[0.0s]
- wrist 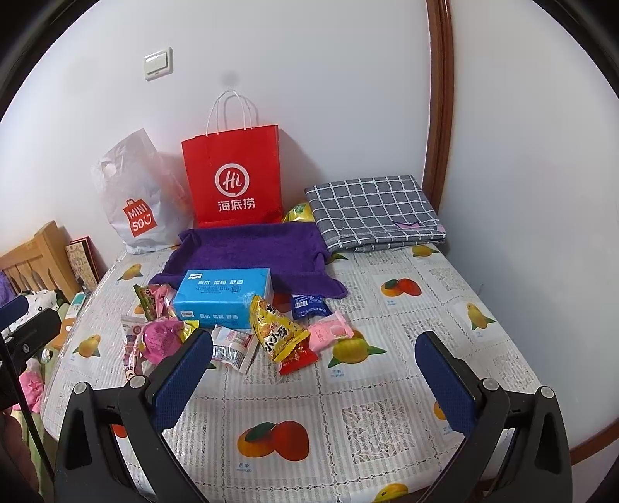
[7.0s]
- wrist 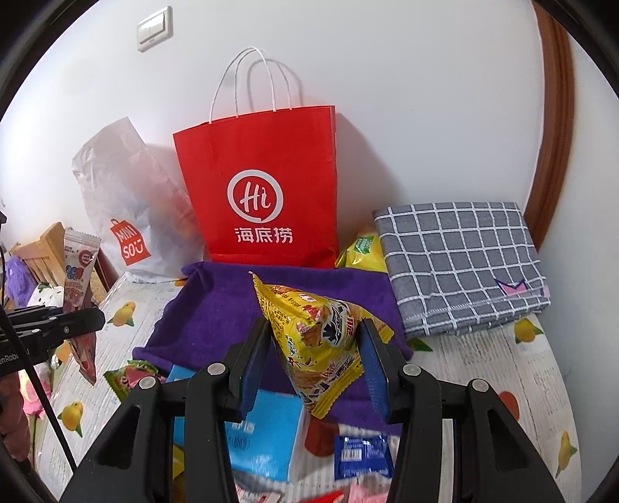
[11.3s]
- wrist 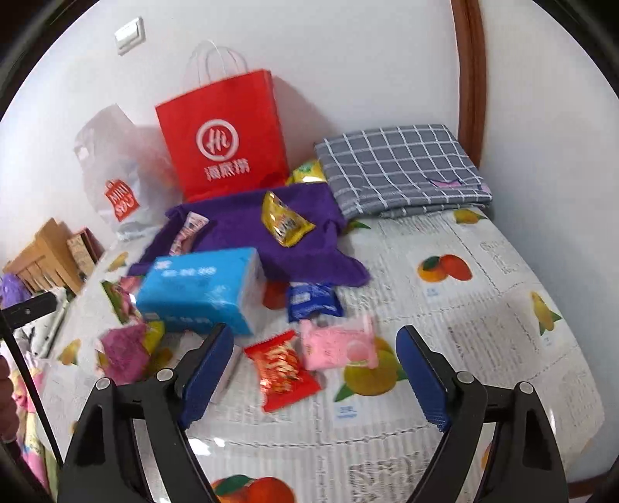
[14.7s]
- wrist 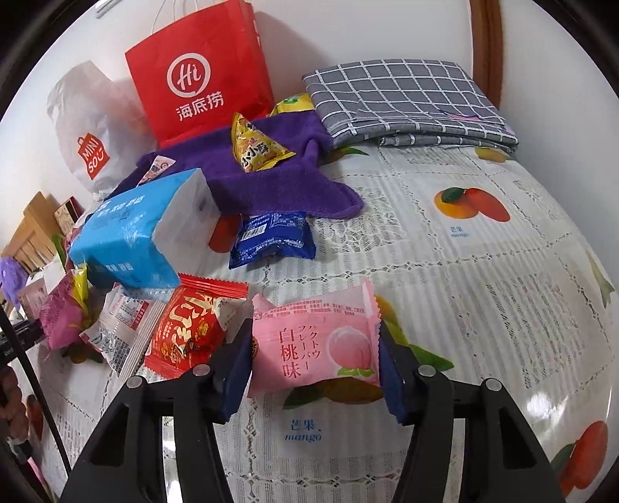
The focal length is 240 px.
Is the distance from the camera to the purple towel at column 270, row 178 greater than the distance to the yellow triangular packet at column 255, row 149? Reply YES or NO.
NO
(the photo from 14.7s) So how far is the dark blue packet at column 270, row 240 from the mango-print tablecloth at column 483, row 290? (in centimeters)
About 14.5 cm.
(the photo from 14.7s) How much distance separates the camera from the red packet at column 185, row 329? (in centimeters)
I'd say 11.5 cm.
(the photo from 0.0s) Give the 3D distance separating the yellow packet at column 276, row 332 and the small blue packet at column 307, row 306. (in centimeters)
They're about 9.4 cm apart.
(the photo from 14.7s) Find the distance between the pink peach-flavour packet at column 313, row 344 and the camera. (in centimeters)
Estimated at 10.1 cm.
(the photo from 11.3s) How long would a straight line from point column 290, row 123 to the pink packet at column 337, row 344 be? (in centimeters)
About 48.1 cm.
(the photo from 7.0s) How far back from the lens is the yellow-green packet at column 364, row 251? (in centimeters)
The depth is 38.5 cm.
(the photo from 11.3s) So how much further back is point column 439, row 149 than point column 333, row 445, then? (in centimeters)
About 28.7 cm further away.
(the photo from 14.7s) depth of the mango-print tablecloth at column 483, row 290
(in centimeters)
I'd estimate 12.6 cm.
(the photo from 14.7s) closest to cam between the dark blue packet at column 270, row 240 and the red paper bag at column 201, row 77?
Pretty sure it's the dark blue packet.
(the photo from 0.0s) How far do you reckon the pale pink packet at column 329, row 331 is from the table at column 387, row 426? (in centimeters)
About 15.7 cm apart.
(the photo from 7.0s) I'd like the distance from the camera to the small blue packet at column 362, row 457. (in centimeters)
Estimated at 17.6 cm.
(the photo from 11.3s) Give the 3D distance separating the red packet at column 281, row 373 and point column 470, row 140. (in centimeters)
It comes to 66.1 cm.
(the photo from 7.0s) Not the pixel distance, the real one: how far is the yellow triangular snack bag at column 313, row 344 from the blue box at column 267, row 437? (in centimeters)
About 14.5 cm, straight-line.
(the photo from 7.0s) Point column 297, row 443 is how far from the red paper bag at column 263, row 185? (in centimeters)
Best guess: 30.8 cm.
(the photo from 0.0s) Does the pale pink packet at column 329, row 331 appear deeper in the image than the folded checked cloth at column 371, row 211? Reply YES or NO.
NO
